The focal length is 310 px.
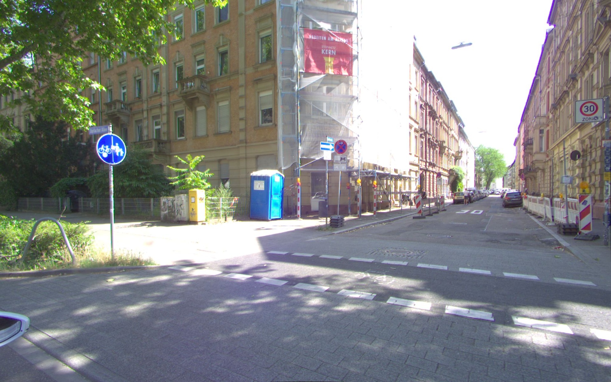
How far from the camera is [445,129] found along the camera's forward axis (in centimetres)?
5100

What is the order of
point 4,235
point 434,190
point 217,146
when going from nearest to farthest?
1. point 4,235
2. point 217,146
3. point 434,190

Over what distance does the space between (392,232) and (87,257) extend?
949 cm

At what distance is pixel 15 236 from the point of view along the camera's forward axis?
6548 mm

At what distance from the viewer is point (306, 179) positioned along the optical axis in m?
17.9

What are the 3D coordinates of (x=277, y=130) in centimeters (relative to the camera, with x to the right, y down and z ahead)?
(-163, -367, 1814)

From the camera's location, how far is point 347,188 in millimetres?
17206

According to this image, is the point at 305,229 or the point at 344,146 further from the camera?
the point at 344,146

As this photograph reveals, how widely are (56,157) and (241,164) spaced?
15.3 m

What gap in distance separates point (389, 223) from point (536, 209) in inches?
362

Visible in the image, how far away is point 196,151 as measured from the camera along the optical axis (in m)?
21.9

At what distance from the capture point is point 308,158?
58.2 ft

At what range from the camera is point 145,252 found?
7484 mm

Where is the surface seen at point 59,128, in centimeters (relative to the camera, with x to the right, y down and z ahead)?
(-1939, -517, 2460)

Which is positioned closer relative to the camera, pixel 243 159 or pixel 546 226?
pixel 546 226

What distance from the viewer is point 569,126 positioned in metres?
22.3

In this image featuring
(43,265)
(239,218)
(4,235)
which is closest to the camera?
(43,265)

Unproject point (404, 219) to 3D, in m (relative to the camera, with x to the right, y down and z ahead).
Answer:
(5.73, 1.27, 18.20)

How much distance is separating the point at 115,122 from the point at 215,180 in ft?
42.1

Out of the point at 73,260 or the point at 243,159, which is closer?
the point at 73,260

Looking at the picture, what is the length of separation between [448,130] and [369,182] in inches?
1587

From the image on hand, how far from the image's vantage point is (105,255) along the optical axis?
645cm

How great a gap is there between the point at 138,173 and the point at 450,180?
51872 mm
